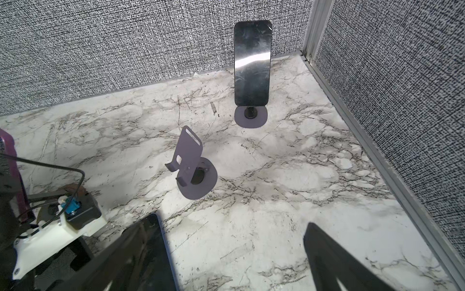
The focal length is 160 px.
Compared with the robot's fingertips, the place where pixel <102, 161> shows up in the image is higher.
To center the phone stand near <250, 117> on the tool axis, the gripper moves 56 millimeters to the right and 44 millimeters down.
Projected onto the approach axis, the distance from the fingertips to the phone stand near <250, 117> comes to 329 millimeters.
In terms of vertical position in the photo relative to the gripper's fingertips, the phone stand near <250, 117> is further up.
